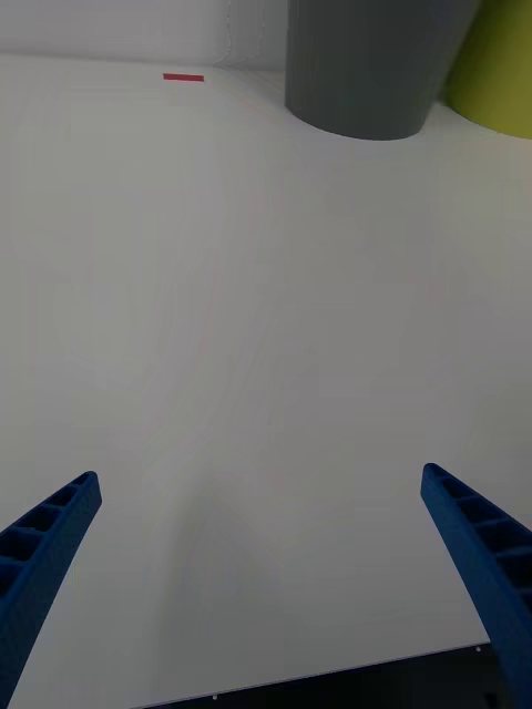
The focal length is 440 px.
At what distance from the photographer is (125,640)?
0.509 feet

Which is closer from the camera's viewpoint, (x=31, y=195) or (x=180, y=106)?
(x=31, y=195)

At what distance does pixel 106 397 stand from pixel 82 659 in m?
0.110

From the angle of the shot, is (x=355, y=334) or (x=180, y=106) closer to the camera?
(x=355, y=334)

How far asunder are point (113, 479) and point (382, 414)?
0.135m

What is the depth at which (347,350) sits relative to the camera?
0.252 meters

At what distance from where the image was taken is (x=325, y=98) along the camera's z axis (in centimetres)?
41.9

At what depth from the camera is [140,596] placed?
164 millimetres

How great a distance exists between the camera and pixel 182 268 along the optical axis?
0.285 m

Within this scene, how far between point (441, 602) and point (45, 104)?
0.511 meters

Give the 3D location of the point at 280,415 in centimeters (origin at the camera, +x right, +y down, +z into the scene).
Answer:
(0.8, 3.0, 22.0)

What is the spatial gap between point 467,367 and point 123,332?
199 mm

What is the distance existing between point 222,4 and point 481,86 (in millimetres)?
302

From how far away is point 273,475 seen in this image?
0.200 meters

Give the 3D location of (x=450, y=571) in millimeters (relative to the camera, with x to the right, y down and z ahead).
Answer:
(78, 90, 180)

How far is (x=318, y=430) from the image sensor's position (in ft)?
0.711

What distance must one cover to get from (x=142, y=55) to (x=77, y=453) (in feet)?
1.672

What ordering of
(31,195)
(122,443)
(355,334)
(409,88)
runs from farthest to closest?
(409,88) → (31,195) → (355,334) → (122,443)

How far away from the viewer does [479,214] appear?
1.198ft

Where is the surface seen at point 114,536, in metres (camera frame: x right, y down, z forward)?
(-0.061, 0.074, 0.177)

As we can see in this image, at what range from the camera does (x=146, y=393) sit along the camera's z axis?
222 millimetres

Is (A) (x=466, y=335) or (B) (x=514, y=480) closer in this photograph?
(B) (x=514, y=480)

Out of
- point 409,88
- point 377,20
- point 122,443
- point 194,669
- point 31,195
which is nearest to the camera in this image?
point 194,669
